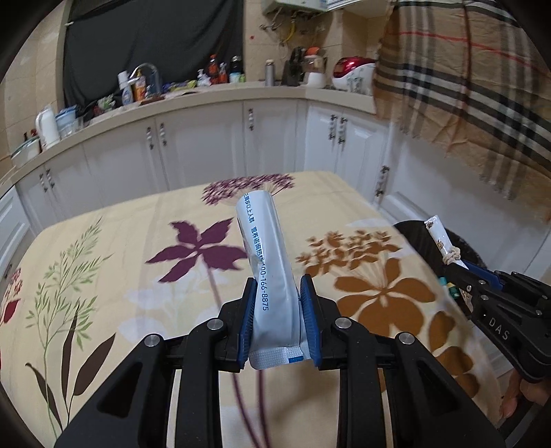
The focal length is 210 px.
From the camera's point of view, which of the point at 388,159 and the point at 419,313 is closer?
the point at 419,313

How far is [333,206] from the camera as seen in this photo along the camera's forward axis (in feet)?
1.054

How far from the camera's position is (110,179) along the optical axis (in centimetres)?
82.5

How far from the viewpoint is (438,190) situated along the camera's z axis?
18.17 inches

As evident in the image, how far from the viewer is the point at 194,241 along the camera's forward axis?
260mm

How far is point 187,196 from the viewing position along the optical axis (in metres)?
0.350

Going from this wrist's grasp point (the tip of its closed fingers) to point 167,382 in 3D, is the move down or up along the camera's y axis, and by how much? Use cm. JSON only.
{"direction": "down", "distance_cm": 2.0}

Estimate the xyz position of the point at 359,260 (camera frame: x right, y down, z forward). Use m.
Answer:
(0.095, 0.034, 0.234)

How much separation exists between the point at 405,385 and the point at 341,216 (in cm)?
27.1

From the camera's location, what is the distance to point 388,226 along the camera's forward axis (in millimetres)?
282

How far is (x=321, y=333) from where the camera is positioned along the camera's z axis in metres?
0.072

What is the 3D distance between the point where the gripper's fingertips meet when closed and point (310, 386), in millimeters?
91

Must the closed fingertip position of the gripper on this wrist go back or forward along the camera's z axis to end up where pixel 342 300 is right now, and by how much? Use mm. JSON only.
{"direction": "forward", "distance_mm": 64}

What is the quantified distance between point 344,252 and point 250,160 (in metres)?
0.977

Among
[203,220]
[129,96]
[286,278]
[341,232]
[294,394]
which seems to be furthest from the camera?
[129,96]

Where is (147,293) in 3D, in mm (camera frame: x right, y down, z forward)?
(-144, 68, 193)

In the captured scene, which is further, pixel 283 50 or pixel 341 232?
pixel 283 50

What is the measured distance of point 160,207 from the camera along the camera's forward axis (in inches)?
12.85

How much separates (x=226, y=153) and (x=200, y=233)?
2.863 feet

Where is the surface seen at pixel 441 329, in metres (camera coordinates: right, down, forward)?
(0.170, 0.103, 0.153)

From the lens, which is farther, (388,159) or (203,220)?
(388,159)

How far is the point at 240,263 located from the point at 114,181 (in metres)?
1.067

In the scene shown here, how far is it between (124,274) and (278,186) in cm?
28.4

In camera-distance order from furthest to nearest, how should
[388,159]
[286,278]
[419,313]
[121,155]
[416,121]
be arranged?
[121,155]
[388,159]
[416,121]
[419,313]
[286,278]

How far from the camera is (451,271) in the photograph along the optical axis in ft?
0.471

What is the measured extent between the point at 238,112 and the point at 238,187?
0.752 m

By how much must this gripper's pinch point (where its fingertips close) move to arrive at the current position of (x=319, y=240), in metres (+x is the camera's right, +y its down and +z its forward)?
(0.051, -0.024, 0.133)
